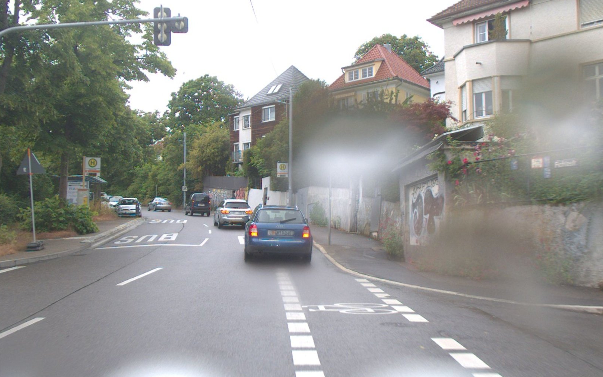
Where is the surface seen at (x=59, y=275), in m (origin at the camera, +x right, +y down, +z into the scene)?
(-4.89, 1.68, 12.01)

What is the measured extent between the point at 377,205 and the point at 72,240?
11.3m

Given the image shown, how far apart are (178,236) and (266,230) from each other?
35.6 ft

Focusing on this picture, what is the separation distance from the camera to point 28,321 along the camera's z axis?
724cm

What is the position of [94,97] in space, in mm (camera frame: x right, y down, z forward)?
(-8213, -3428, 23539)

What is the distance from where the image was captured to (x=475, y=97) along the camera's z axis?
32.0m

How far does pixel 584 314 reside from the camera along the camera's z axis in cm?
837

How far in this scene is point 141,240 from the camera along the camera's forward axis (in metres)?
22.6

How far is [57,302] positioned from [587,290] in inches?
335

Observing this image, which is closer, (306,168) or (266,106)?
(306,168)

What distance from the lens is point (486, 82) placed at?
2811 cm

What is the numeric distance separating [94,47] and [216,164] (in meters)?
45.9

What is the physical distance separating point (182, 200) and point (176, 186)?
6.02 ft

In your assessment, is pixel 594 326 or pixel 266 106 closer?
pixel 594 326

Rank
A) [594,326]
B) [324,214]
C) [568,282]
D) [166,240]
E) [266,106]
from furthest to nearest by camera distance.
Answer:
[266,106] > [324,214] > [166,240] > [568,282] > [594,326]

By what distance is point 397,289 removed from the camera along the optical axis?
10633 millimetres

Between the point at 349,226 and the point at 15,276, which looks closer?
the point at 15,276

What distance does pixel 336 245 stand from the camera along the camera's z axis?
65.5 ft

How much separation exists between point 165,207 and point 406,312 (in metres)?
56.1

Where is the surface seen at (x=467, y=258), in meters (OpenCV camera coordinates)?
(3.42, 1.36, 12.39)

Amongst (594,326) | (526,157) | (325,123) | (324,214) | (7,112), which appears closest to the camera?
(594,326)

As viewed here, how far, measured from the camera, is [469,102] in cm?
2847

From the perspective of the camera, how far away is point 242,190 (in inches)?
2179
